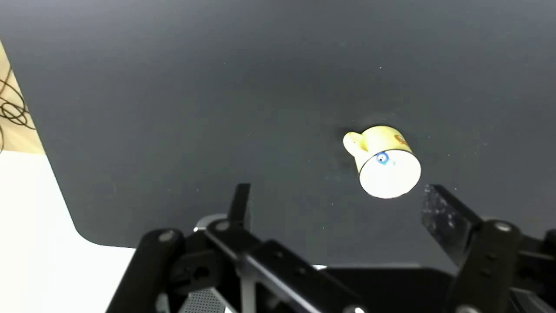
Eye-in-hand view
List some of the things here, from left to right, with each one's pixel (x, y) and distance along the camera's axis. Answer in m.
- black cable: [18, 115]; 1.589 m
- yellow mug: [387, 167]; 0.474 m

